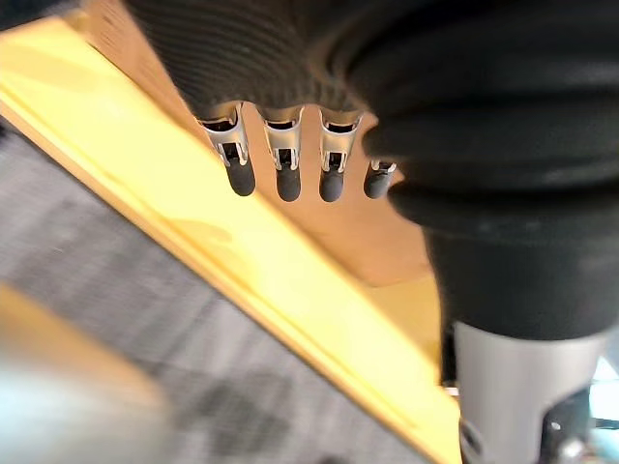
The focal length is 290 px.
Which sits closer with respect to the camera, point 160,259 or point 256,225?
point 256,225

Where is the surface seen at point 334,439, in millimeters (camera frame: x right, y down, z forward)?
(33, 431, 638)

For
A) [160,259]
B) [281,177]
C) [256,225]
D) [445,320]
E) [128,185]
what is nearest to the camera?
[445,320]

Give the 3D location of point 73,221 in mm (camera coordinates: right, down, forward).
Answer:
(-407, -32, 486)

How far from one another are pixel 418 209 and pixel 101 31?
522mm

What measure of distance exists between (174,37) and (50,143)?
42.0 centimetres

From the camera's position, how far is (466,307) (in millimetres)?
54

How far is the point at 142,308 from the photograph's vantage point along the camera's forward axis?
50.7cm

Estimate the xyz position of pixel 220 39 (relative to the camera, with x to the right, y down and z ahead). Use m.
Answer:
(-0.021, -0.043, 0.063)

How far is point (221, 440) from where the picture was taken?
1.706 feet

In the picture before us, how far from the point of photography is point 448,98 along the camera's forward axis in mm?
49

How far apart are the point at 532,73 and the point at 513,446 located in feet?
0.213

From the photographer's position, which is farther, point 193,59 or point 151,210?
point 151,210

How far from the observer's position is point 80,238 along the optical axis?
1.591 ft

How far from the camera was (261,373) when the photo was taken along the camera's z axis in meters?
0.589

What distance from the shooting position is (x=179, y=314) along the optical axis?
1.757ft

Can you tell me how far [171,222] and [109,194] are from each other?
0.082m

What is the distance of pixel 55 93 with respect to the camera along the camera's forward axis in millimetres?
368

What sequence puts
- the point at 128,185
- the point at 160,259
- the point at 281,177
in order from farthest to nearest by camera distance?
the point at 160,259, the point at 128,185, the point at 281,177

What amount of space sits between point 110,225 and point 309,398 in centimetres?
51.5

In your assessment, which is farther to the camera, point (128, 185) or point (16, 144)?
point (16, 144)

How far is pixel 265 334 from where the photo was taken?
61.4 centimetres

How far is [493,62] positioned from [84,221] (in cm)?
61.8
